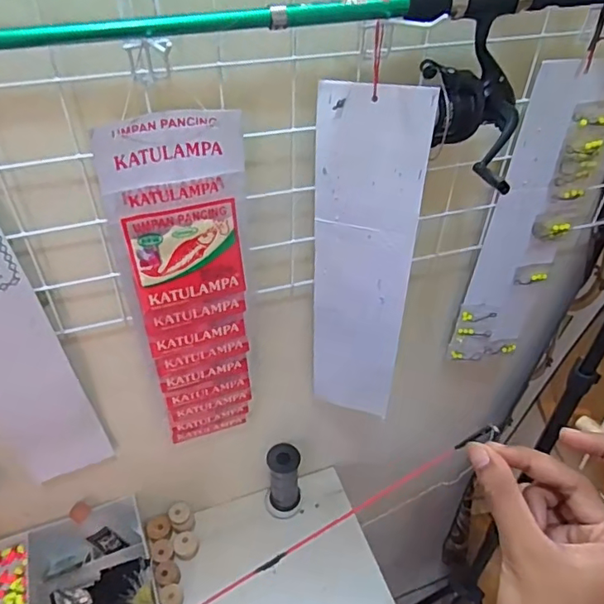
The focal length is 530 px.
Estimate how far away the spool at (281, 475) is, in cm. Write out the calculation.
Edges: (283, 442), (283, 518)
Physical size ≈ 11.7 cm
Apparent size = 518 - 442 = 76 px
Distance = focal length * physical size / apparent size = 530 * 11.7 / 76 = 81.6 cm
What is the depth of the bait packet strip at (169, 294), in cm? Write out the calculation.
Edges: (166, 110), (198, 437)
Physical size ≈ 33.4 cm
Apparent size = sqrt((198 - 166)^2 + (437 - 110)^2) = 329 px
Distance = focal length * physical size / apparent size = 530 * 33.4 / 329 = 53.8 cm
